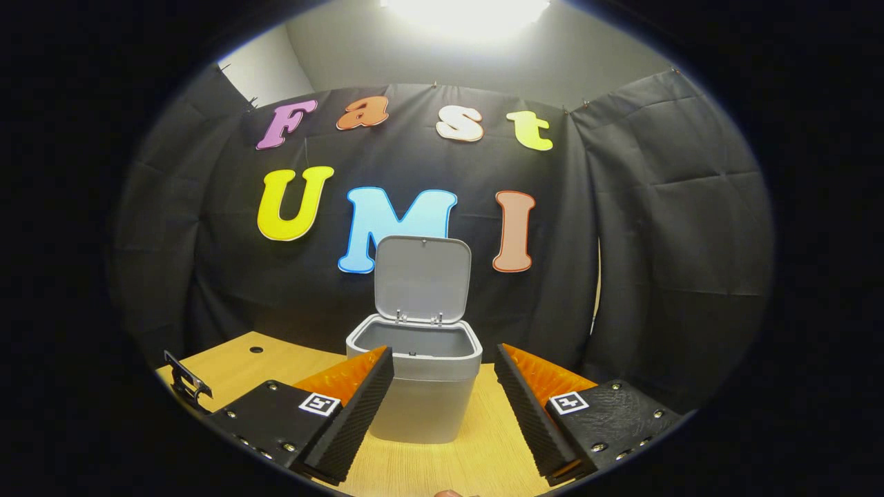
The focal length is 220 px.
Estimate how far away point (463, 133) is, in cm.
73.6
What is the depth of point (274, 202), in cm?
61.1
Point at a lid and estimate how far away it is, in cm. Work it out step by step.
Position in the image: (422, 263)
Edge pixels: (374, 276), (468, 281)
Size in pixels = √((468 − 374)² + (281 − 276)²) = 94 px
Physical size ≈ 19.9 cm
Depth = focal length × physical size / size in pixels = 220 × 19.9 / 94 = 46.6 cm
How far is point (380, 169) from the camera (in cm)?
67.8
